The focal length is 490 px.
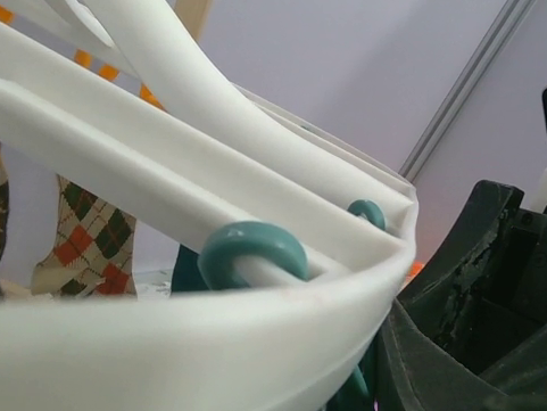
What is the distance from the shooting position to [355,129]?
806 millimetres

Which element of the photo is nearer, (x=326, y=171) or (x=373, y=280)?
(x=373, y=280)

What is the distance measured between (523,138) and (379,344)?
0.829 m

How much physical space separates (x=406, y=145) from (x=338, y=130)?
0.205 m

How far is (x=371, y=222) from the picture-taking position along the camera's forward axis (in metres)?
0.135

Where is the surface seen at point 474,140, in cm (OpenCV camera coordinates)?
(37.5, -12.2, 87.3)

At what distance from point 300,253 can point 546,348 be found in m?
0.088

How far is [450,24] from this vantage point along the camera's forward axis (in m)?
0.766

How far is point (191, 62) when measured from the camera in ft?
0.504

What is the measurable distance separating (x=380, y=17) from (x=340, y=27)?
0.070 m

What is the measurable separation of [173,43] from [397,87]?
698 millimetres

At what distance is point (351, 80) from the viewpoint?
73.0 cm

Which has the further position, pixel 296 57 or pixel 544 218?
pixel 296 57

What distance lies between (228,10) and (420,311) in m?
0.470

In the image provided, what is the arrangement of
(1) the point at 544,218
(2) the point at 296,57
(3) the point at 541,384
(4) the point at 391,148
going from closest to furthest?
1. (3) the point at 541,384
2. (1) the point at 544,218
3. (2) the point at 296,57
4. (4) the point at 391,148

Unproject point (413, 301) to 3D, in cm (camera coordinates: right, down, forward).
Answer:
(5.4, 3.6, 18.0)

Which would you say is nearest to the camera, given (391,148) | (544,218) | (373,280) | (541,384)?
(373,280)

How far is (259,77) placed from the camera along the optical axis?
0.638 meters

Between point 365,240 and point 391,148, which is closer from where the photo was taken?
point 365,240

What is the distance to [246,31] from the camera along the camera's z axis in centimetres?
58.8

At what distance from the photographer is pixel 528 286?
0.187 m

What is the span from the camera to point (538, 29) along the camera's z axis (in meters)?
0.783

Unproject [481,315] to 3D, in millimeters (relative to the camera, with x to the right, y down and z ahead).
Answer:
(90, 47, 197)
